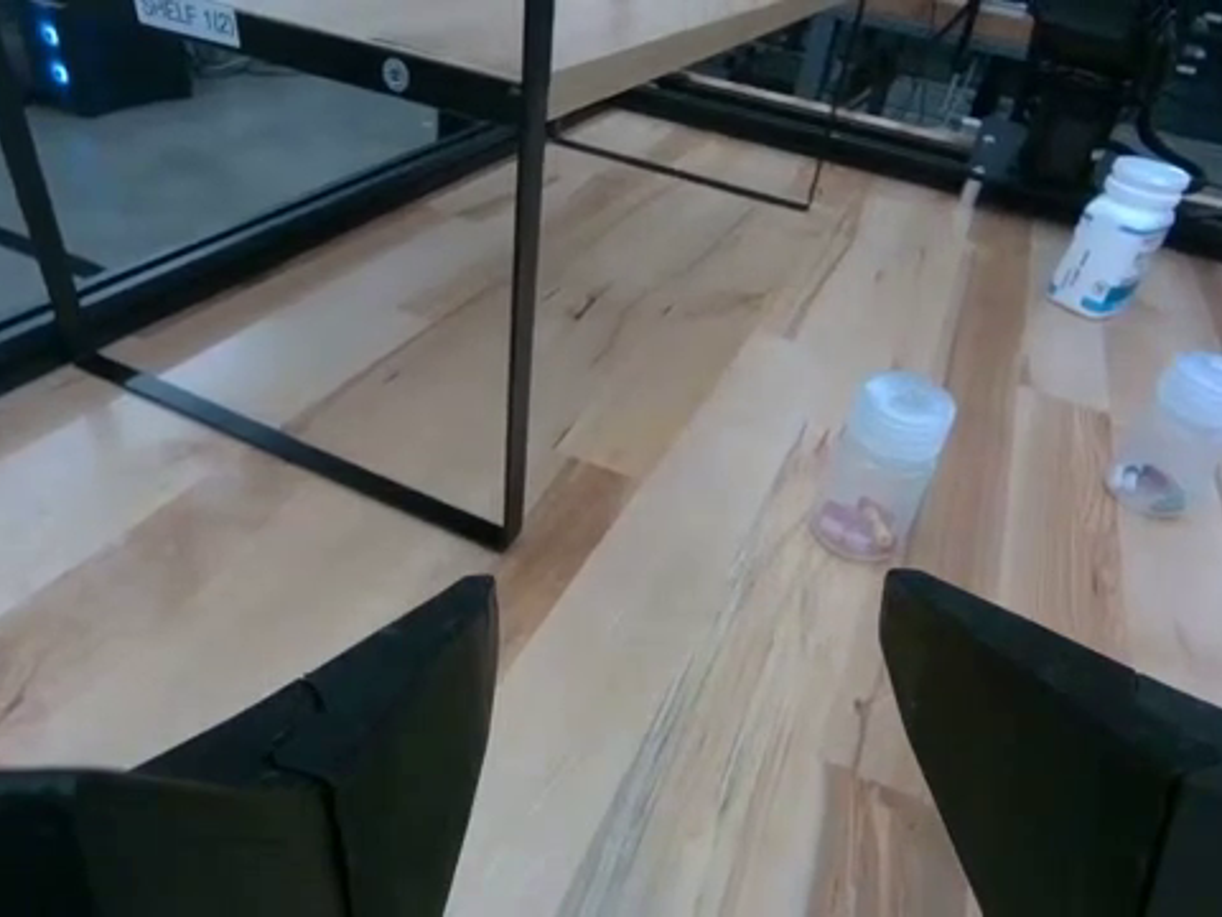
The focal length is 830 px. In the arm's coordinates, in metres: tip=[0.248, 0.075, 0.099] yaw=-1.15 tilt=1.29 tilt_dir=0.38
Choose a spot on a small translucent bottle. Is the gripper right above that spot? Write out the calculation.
Small translucent bottle: pixel (892, 441)
Spot straight below the gripper: below the image
Gap right in the image ~ 0.088 m
Gap up in the image ~ 0.145 m
Image right, in the arm's axes = (cos(yaw), sin(yaw)) = (cos(-1.15), sin(-1.15)) = (0.408, -0.913)
Image up, in the arm's axes = (-sin(yaw), cos(yaw)) = (0.913, 0.408)
Move = gap right * image right + gap up * image up = 0.088 * (0.408, -0.913) + 0.145 * (0.913, 0.408) = (0.168, -0.021) m
Goal = tip + move = (0.248, 0.075) + (0.168, -0.021) = (0.416, 0.054) m
Length of the move = sqrt(0.168**2 + (-0.021)**2) = 0.169 m
Lined up (within 0.02 m)? 0.169 >= 0.02, so no
